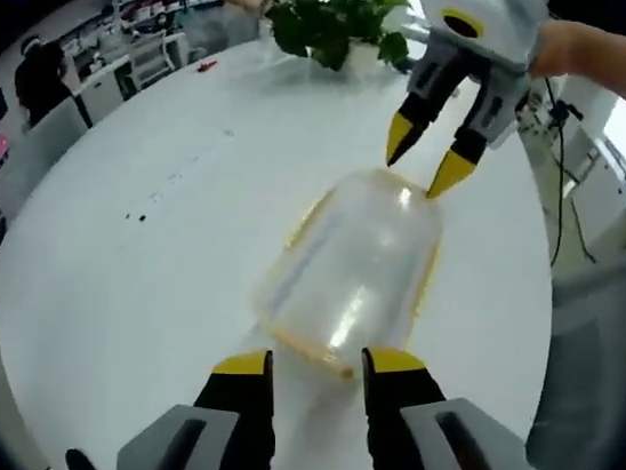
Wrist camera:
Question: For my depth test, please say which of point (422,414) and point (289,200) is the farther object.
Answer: Point (289,200).

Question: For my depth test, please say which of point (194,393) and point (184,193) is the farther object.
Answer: Point (184,193).

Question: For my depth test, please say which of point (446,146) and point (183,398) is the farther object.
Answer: Point (446,146).

